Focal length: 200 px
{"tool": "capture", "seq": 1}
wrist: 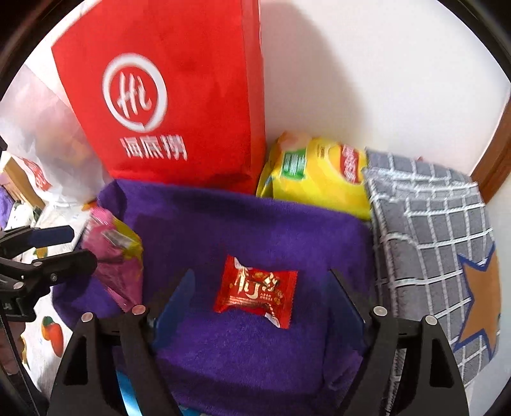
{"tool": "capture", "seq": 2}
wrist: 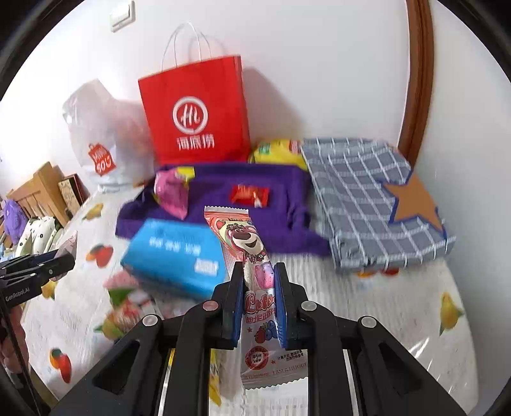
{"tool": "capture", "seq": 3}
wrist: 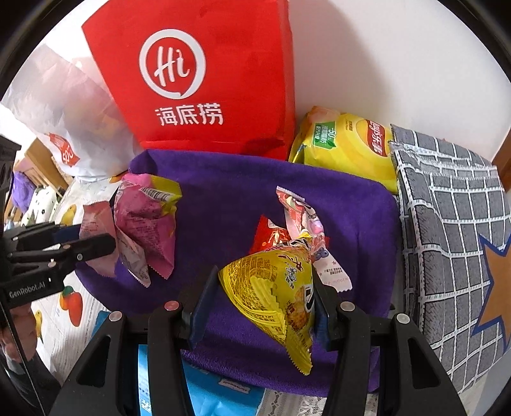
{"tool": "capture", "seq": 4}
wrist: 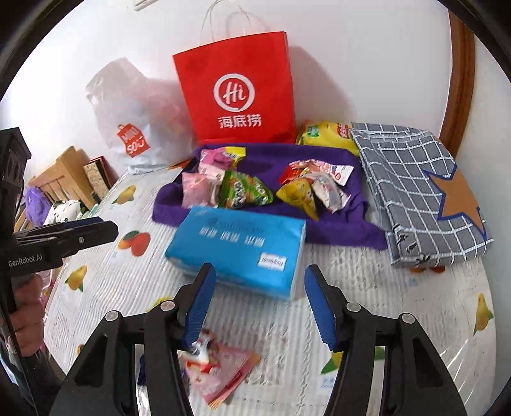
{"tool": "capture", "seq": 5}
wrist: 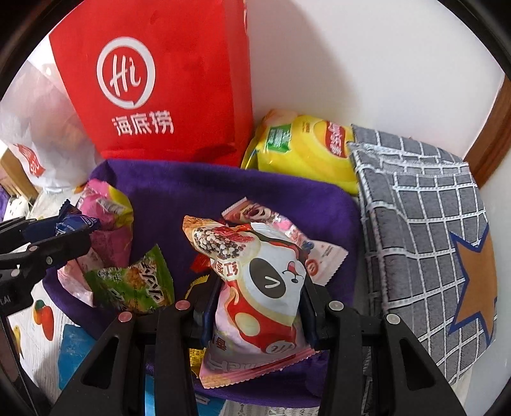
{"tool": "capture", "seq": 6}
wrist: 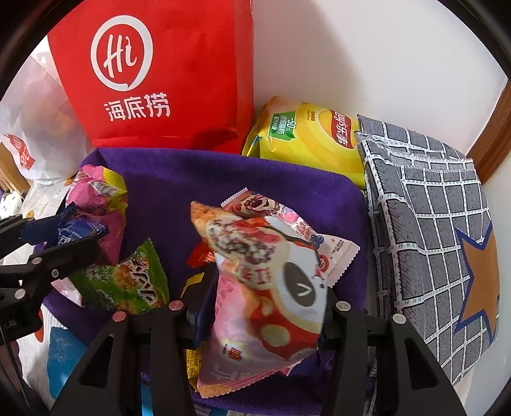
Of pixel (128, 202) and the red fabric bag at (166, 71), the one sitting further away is pixel (128, 202).
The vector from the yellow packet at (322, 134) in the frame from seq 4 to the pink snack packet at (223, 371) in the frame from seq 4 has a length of 44.1 cm.
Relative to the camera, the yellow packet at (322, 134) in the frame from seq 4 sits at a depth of 38.5 cm.
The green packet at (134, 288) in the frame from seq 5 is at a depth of 12.9 cm.
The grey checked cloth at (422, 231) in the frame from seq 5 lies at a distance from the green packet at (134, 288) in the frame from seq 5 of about 29.6 cm.
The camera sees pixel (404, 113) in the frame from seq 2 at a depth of 39.6 cm.
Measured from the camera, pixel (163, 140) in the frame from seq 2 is 40.4 cm away.
